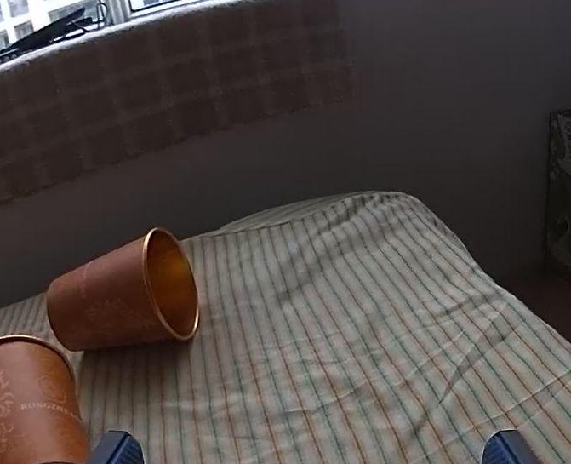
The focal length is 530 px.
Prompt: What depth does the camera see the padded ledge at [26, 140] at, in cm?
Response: 46.7cm

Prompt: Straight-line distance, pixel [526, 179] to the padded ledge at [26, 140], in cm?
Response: 62.1cm

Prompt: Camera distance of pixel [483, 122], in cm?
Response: 61.4cm

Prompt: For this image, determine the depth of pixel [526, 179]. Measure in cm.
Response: 67.4cm

